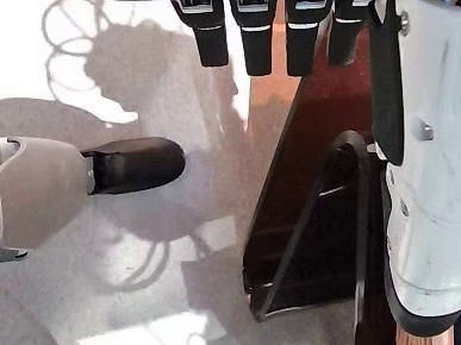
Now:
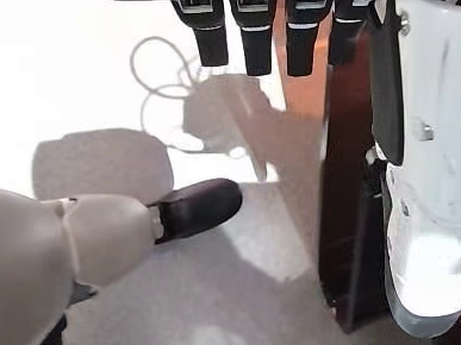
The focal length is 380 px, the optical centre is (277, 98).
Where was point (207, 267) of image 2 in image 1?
[128, 229]
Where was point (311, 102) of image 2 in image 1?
[275, 86]
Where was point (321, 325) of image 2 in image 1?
[232, 309]
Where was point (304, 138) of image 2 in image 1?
[260, 120]
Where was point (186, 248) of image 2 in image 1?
[110, 205]
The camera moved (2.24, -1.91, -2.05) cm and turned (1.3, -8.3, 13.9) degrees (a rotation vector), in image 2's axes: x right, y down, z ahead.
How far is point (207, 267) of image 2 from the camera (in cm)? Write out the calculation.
Same point in image 1: (128, 229)
Lens distortion: small
Without the rotation = (128, 229) rotated by (-1.3, 8.3, -13.9) degrees = (222, 258)
Parallax in x = 222 - 207 = 15 px
Pixels from centre = 222 - 277 = -55 px
Depth = (focal length * move right - pixels from centre * move ahead) / parallax = (380 * 2.24 - (-55) * (-2.05)) / 15 = (851.2 - 112.75) / 15 = 738.45 / 15 = 49.2 cm
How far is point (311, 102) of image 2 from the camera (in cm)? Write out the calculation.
Same point in image 1: (275, 86)
Lens distortion: small
Without the rotation = (275, 86) rotated by (-1.3, 8.3, -13.9) degrees = (328, 89)
Parallax in x = 328 - 311 = 17 px
Pixels from centre = 328 - 277 = 51 px
Depth = (focal length * move right - pixels from centre * move ahead) / parallax = (380 * 2.24 - 51 * (-2.05)) / 17 = (851.2 - (-104.55)) / 17 = 955.75 / 17 = 56.2 cm
